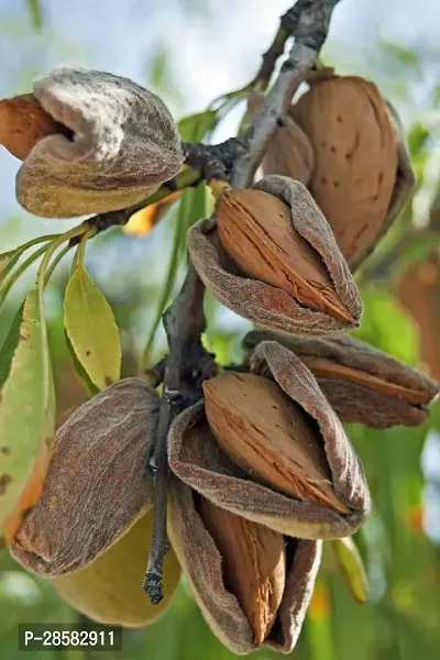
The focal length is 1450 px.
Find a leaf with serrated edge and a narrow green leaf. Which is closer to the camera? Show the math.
Leaf with serrated edge: pixel (91, 329), depth ~ 27.6 cm
Narrow green leaf: pixel (171, 270), depth ~ 31.2 cm
Compare the depths: 27.6 < 31.2
Closer: leaf with serrated edge
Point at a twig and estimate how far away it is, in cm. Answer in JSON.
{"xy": [174, 399], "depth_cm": 26.3}
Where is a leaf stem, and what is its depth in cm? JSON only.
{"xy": [55, 246], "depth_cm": 26.6}
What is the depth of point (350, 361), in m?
0.274
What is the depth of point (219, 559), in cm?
24.9
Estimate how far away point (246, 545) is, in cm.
25.1
